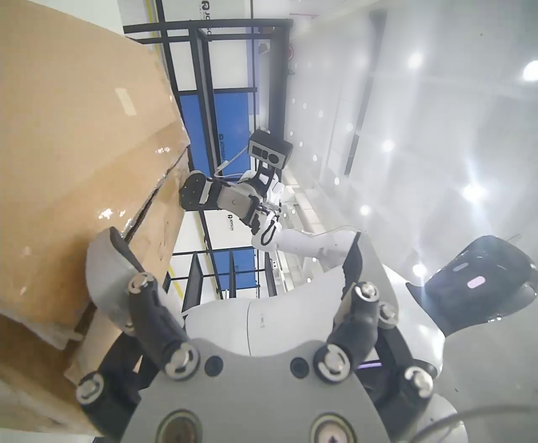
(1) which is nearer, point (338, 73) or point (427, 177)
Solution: point (427, 177)
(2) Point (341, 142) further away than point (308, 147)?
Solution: no
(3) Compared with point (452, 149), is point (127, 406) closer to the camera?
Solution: yes
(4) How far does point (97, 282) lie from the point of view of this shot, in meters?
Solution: 0.08
